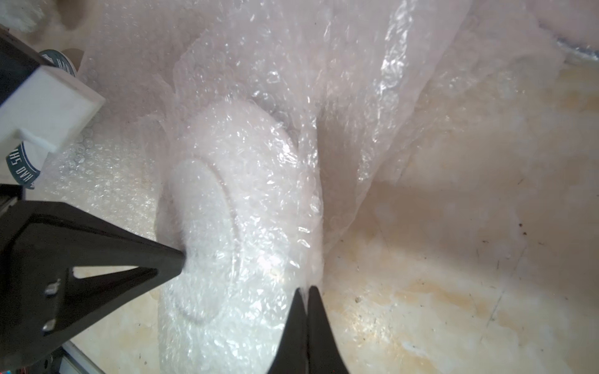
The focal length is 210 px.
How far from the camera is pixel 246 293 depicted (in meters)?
0.13

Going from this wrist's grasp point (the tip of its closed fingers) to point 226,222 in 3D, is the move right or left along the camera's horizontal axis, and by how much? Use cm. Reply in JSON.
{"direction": "left", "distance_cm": 4.6}

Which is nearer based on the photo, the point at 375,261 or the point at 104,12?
the point at 375,261

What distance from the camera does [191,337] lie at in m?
0.15

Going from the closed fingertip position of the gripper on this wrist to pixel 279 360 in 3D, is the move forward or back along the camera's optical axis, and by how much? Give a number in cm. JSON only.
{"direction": "back", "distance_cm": 3.4}

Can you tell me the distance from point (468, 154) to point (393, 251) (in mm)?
84

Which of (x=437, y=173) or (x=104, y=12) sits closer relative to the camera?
(x=437, y=173)

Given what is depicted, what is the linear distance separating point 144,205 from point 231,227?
17.7cm

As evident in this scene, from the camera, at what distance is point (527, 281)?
13.6cm

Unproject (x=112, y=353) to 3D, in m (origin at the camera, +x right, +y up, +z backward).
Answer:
(-0.231, -0.194, -0.259)

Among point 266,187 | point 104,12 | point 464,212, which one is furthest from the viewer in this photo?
point 104,12

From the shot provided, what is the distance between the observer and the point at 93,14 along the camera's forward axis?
0.31 meters

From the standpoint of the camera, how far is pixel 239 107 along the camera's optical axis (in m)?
0.13

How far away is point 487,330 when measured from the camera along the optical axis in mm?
141

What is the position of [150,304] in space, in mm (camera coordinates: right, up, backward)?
(-171, -128, -240)

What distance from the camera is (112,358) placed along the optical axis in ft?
0.85

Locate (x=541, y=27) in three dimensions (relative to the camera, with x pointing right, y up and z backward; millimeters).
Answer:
(163, 99, -141)

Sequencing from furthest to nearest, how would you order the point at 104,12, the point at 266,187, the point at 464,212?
1. the point at 104,12
2. the point at 464,212
3. the point at 266,187

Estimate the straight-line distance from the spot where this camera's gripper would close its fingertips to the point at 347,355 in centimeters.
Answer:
11.1

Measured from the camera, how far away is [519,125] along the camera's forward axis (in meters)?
0.14

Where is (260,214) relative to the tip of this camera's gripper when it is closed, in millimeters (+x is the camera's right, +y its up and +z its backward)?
(-23, 34, -29)

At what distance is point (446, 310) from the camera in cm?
14.8

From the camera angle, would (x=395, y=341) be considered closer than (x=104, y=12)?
Yes

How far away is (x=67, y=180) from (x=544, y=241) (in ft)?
1.68

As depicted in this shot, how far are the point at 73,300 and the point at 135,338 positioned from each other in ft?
0.54

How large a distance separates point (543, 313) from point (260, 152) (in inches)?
7.92

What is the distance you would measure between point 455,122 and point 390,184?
6.1cm
